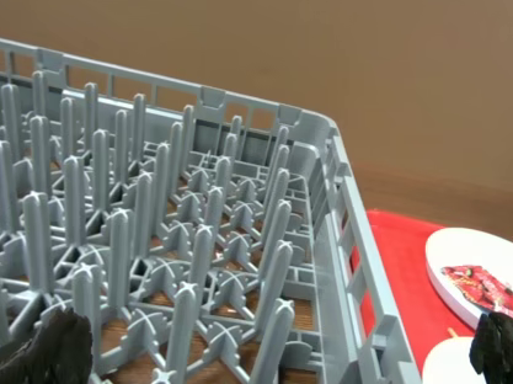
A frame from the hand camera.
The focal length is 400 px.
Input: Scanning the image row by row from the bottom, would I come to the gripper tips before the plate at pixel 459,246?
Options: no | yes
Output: yes
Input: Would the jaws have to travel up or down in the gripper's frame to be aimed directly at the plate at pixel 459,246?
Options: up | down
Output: down
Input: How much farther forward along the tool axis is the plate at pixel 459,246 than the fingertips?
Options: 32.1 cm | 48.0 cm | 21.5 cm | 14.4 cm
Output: 32.1 cm
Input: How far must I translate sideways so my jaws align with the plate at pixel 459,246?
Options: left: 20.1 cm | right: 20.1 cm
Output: right: 20.1 cm
